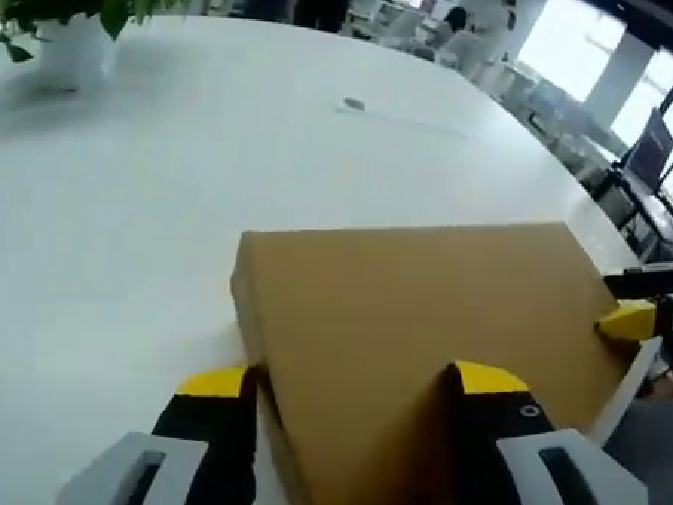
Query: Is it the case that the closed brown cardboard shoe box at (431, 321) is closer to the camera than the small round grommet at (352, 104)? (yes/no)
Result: Yes.
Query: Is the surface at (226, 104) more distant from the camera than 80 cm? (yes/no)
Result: No.
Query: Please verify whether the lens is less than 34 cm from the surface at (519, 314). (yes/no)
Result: Yes.
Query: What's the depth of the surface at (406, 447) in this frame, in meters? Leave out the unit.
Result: 0.094
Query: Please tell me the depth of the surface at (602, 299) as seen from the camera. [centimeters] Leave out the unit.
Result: 19.3
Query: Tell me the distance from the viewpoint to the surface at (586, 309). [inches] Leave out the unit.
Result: 6.7
